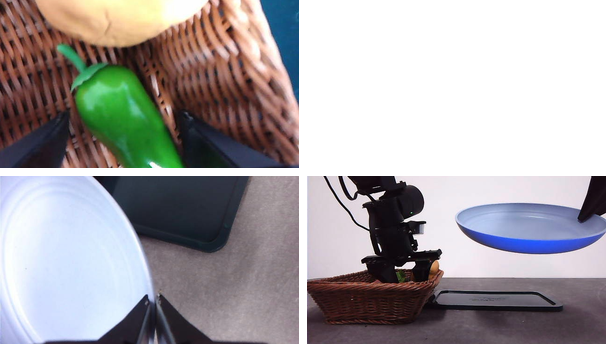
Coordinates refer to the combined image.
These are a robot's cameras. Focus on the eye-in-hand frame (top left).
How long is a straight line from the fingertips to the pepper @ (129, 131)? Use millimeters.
19mm, roughly.
